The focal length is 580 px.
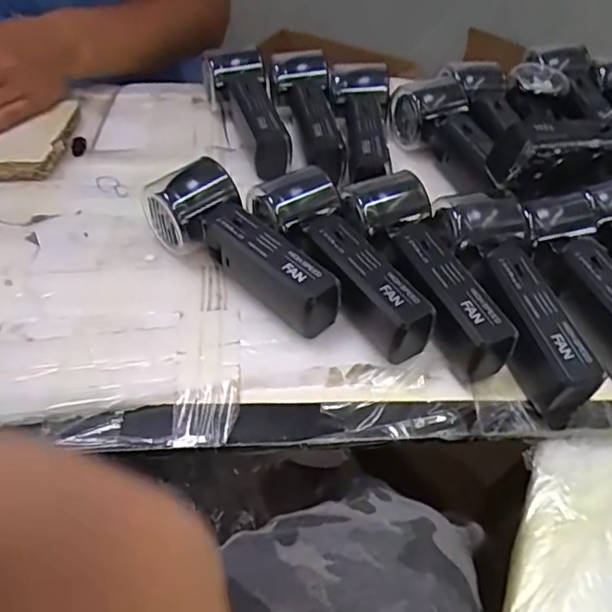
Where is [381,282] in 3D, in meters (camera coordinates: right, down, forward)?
(0.046, -0.015, 0.355)

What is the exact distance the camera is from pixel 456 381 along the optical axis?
371 mm

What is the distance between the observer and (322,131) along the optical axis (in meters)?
0.48

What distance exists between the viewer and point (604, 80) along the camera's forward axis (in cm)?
59.4

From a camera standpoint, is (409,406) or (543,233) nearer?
(409,406)

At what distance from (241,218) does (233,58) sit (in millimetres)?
237

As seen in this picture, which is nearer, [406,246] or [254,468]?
[406,246]

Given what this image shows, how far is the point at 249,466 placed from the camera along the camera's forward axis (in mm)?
844

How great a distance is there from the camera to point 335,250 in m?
0.37

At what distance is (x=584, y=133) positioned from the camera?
0.43m

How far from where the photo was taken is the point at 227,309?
396 millimetres

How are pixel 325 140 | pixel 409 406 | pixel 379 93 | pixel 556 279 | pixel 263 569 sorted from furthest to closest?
pixel 379 93 > pixel 325 140 > pixel 556 279 > pixel 409 406 > pixel 263 569

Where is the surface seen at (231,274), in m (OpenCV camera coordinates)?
(-0.051, -0.022, 0.397)

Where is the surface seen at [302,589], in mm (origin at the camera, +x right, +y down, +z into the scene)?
(-2, 149, 305)

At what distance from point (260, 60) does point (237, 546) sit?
438 millimetres

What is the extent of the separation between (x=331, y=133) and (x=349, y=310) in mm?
184

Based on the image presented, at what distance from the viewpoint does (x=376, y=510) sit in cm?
33.9

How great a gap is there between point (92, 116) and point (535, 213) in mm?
426

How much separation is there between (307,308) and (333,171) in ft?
0.56

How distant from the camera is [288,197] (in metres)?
0.41

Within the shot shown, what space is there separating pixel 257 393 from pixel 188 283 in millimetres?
106

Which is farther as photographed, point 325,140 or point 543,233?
point 325,140

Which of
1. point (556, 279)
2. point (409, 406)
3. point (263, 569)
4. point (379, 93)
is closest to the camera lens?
point (263, 569)
